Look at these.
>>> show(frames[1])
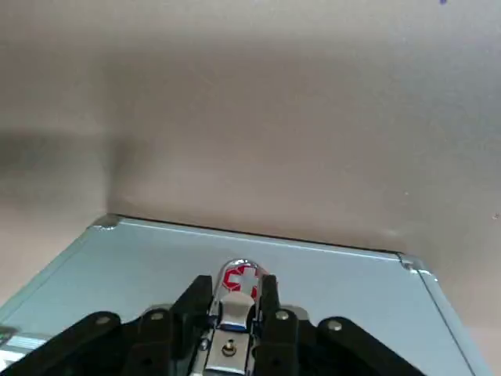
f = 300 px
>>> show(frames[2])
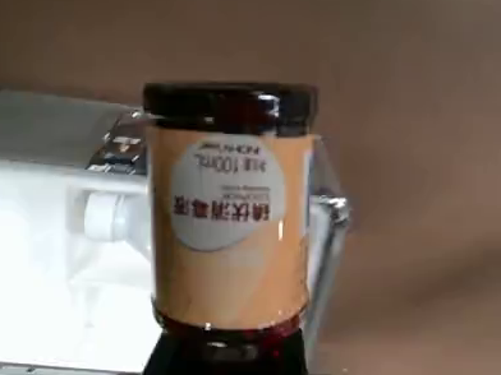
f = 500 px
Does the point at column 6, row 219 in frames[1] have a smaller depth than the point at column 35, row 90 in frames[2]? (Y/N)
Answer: Y
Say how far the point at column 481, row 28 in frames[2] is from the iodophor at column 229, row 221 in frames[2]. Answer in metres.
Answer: around 0.305 m
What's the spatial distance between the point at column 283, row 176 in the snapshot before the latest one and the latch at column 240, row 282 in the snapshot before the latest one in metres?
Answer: around 0.078 m
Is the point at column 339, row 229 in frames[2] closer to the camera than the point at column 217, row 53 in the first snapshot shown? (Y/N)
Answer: N
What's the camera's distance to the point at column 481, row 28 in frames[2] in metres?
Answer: around 0.341 m
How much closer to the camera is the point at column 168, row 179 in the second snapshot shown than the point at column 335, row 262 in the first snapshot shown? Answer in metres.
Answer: 0.088 m
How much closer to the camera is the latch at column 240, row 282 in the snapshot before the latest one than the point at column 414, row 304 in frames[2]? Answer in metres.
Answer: 0.281 m
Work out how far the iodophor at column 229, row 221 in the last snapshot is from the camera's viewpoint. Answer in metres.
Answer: around 0.113 m
